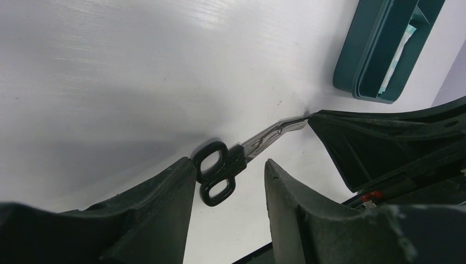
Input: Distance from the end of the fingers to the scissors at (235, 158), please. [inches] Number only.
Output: 2.0
